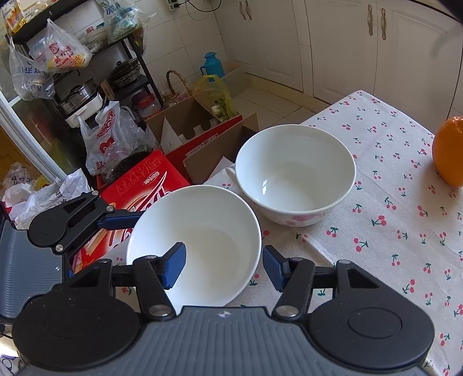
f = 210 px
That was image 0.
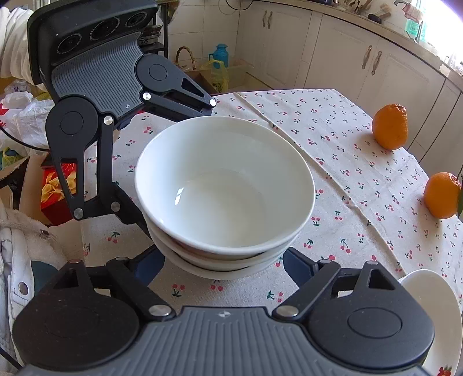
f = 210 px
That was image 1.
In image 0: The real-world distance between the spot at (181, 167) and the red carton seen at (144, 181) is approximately seven inches.
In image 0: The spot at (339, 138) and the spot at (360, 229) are five inches apart.
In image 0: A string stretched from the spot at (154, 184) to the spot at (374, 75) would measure thirty-eight inches.
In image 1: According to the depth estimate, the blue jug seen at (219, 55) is fifty-five inches from the camera.
